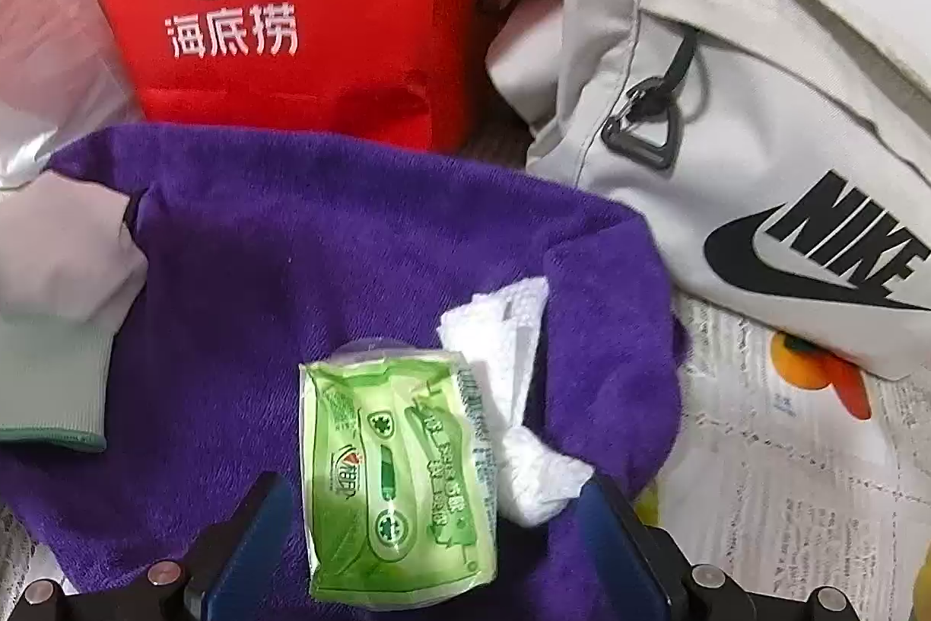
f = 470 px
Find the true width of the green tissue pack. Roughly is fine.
5 cm

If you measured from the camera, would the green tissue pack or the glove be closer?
the green tissue pack

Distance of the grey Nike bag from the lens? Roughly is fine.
14 cm

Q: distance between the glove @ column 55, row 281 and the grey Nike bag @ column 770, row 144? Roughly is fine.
30 cm

